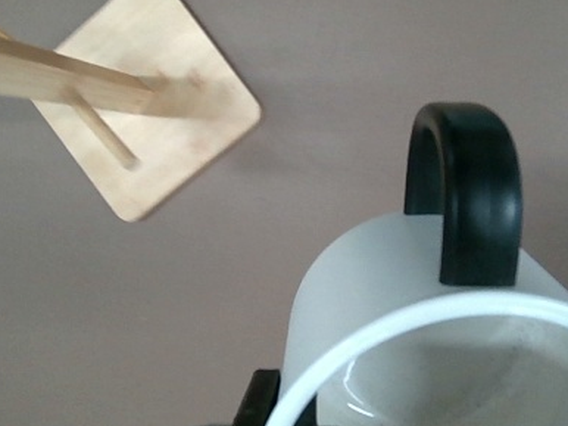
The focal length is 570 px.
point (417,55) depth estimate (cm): 46.3
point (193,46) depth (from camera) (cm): 48.5
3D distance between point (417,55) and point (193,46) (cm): 18.8
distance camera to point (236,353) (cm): 51.7
